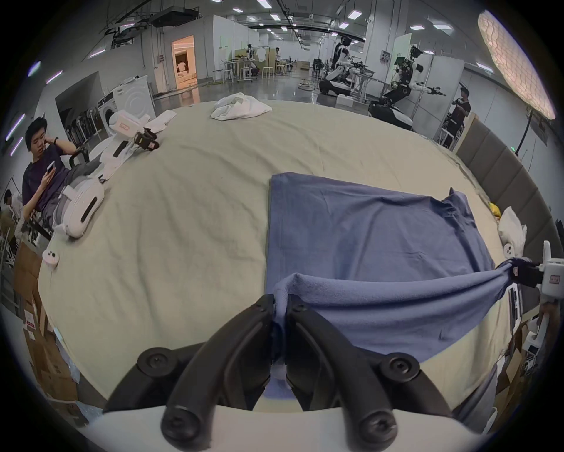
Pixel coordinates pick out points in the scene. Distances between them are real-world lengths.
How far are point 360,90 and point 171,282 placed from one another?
4.402 metres

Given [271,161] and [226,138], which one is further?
[226,138]

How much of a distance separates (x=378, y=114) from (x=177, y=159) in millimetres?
2622

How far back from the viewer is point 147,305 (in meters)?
0.163

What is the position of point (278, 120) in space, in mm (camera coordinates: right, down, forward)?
(-15, -371, 507)

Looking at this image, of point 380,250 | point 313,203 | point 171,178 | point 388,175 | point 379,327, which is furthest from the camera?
point 388,175

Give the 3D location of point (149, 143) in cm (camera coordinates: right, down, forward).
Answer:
(-43.1, -26.9, 38.3)

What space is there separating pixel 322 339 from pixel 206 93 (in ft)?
16.574

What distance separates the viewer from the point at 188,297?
0.588 feet

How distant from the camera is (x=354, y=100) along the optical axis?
2.605 m

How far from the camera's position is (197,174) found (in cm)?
31.3

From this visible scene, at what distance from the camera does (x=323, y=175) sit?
1.073 feet

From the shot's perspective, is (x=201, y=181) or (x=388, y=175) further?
(x=388, y=175)

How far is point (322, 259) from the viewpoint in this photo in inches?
8.68

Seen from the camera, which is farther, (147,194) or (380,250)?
(147,194)

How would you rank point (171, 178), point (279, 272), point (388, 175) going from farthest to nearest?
point (388, 175) > point (171, 178) > point (279, 272)

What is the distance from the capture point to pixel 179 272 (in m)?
0.197

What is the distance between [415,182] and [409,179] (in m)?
0.021

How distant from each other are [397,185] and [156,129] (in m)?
0.863

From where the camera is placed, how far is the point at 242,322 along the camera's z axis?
0.073 meters

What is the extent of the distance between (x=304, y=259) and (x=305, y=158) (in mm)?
245

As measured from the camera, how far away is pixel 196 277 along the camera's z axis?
0.195 meters

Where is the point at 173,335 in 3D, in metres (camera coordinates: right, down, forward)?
(-0.135, 0.135, 0.148)
